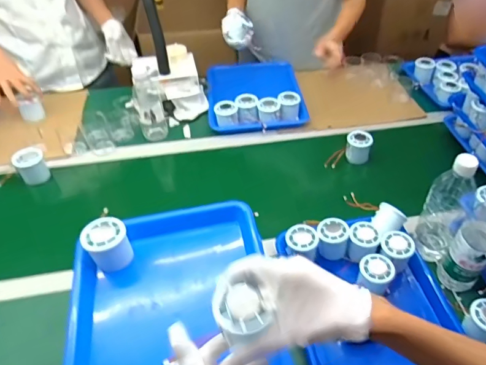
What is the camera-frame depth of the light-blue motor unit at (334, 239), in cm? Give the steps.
Opposite edges: (332, 217), (332, 260)
Physical span across the line of sight ≈ 7.9 cm
Span in pixels = 260 - 217 = 43 px
Focal length ≈ 400 px
Distance = focal length × physical span / span in pixels = 400 × 7.9 / 43 = 73.5 cm
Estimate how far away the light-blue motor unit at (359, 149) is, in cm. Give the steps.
Opposite edges: (358, 129), (358, 165)
Physical span across the line of sight ≈ 8.3 cm
Span in pixels = 165 - 129 = 36 px
Distance = focal length × physical span / span in pixels = 400 × 8.3 / 36 = 92.2 cm
